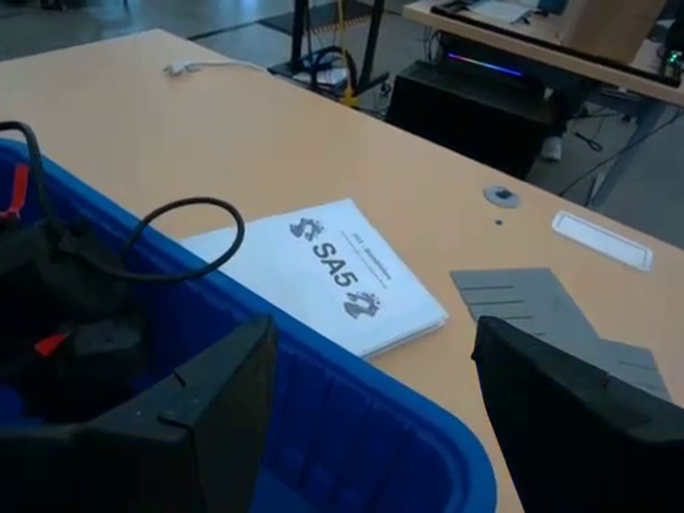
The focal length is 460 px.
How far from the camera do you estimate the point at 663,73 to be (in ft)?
6.08

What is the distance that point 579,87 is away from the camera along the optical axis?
2.00 metres

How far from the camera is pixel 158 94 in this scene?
3.484 ft

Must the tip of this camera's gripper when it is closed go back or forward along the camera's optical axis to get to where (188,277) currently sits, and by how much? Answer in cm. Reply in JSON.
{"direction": "forward", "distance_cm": 24.3}

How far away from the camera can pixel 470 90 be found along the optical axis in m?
1.82

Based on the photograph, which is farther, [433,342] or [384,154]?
[384,154]

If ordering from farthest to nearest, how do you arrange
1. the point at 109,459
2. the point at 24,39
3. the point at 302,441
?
the point at 24,39
the point at 302,441
the point at 109,459

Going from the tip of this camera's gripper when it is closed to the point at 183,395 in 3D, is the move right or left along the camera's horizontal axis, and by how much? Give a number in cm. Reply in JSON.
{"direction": "left", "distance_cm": 3.0}

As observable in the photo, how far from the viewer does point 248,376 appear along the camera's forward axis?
0.08 m

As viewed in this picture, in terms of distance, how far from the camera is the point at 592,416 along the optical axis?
6.5cm

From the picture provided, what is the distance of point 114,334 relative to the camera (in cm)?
36.5

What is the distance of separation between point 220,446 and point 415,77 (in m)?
1.92

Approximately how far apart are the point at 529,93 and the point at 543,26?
0.46m

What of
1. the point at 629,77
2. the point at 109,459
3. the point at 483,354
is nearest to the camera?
the point at 109,459

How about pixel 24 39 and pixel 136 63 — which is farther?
pixel 24 39

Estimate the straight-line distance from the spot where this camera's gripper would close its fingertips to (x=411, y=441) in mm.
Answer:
224

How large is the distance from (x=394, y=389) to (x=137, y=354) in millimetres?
207

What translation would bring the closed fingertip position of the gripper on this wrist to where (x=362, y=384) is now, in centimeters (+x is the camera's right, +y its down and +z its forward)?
(0.7, 6.8, 20.6)

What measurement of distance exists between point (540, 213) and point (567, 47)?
134.7cm

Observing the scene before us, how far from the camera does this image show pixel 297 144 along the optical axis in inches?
38.75

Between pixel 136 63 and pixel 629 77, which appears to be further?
pixel 629 77

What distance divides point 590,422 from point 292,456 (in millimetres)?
373

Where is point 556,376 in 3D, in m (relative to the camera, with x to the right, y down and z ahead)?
(0.034, 0.019, 0.075)

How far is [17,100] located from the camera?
0.94 meters

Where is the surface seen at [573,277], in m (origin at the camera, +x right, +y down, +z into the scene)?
(0.392, 0.035, 0.797)

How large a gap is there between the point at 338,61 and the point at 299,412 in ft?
8.39

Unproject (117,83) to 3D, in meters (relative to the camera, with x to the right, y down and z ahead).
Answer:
(-0.530, -0.409, 1.073)
